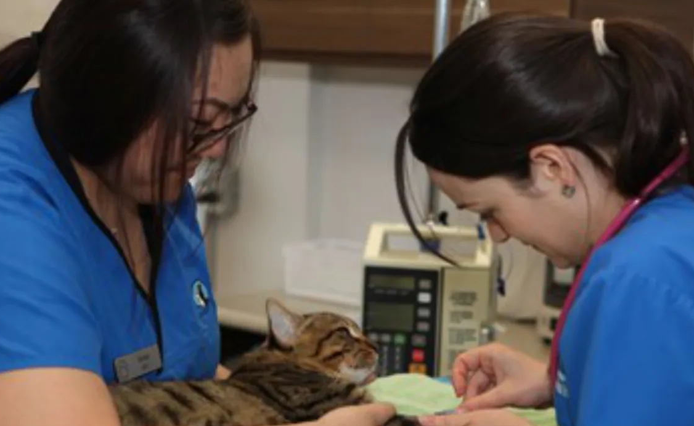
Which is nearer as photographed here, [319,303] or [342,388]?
[342,388]

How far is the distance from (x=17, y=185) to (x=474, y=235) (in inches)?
47.1

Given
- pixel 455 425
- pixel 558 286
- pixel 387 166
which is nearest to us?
pixel 455 425

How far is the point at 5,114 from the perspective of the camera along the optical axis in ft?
3.91

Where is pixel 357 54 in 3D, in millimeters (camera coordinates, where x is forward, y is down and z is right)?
(2503, -364, 25)

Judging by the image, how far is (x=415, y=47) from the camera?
2.38 metres

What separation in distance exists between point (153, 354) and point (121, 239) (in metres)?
0.14

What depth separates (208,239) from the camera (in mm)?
3188

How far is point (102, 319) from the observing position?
1183 mm

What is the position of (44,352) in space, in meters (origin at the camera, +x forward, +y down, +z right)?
(1.00, 0.13, -0.28)

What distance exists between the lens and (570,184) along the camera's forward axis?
1.09 m

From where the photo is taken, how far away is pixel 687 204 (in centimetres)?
104

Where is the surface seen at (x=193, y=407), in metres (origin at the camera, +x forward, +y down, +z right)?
(1.26, 0.23, -0.18)

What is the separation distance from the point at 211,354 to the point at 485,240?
2.69ft

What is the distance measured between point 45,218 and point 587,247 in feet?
1.83

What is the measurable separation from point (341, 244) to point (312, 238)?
20cm

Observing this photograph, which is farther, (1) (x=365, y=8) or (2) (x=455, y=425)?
(1) (x=365, y=8)

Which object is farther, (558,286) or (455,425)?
(558,286)

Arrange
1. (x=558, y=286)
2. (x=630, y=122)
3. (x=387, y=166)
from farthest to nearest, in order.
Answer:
(x=387, y=166) → (x=558, y=286) → (x=630, y=122)

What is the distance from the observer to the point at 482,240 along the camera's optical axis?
211 cm

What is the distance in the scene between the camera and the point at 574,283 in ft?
3.63

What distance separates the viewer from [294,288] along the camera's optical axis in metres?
2.93

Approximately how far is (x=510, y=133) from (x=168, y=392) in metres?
0.49
